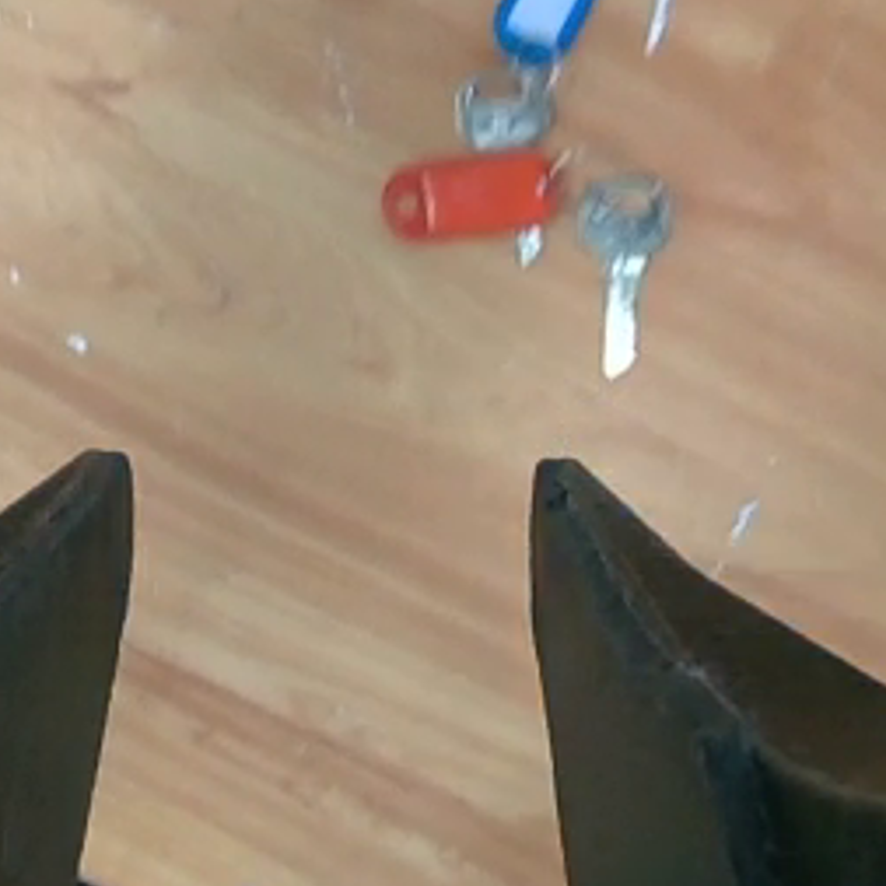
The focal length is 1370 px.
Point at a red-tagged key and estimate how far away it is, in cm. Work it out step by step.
Location: (478, 190)
Edge pixels: (382, 204), (556, 188)
Apparent span = √((556 - 382)² + (204 - 188)²) = 175 px
Physical span ≈ 4.8 cm
Depth = focal length · physical span / apparent span = 1370 · 4.8 / 175 = 37.6 cm
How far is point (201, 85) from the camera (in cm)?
38.1
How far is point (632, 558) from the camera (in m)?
0.112
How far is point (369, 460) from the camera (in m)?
0.381
